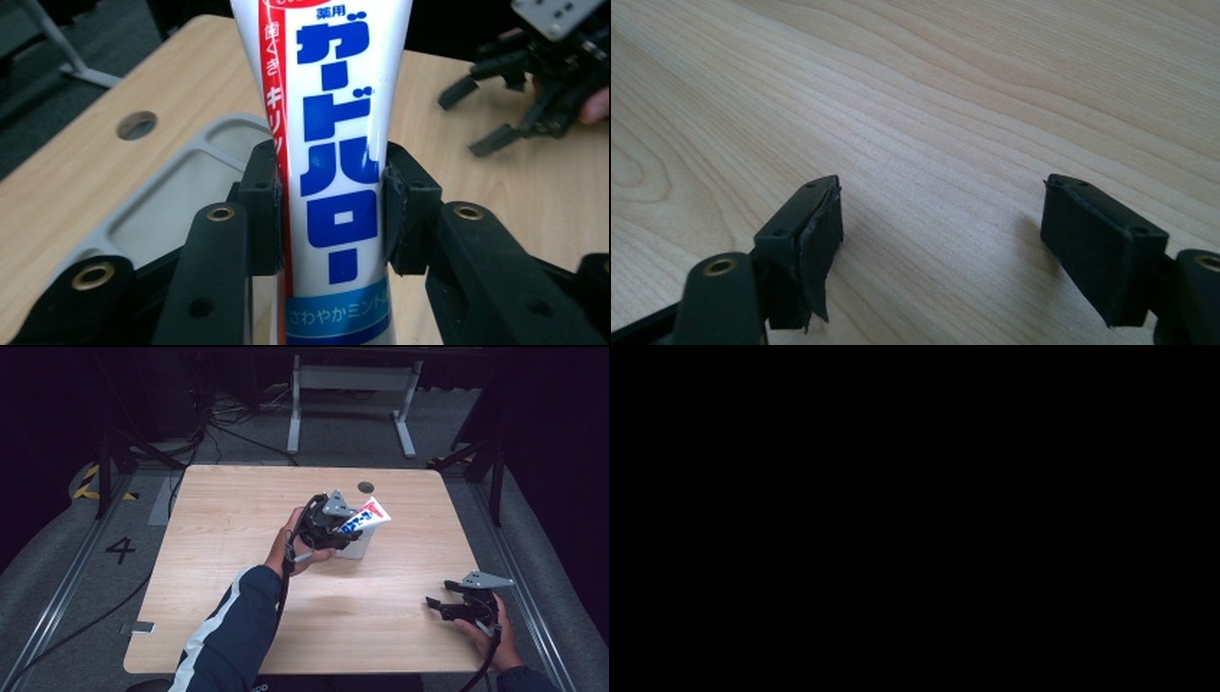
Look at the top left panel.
Does the tube at (331, 166) appear deeper in the image than the spot at pixel (440, 166)?
Answer: no
Is the tray at (173, 194) at less than 20in from the camera?
Answer: yes
How far off is the tube at (331, 166) from the tray at (173, 194)? No need to be exact.
Answer: about 10in
Is the spot at pixel (67, 20) nearer to the point the photo was taken from than the spot at pixel (89, 66)?
Answer: no
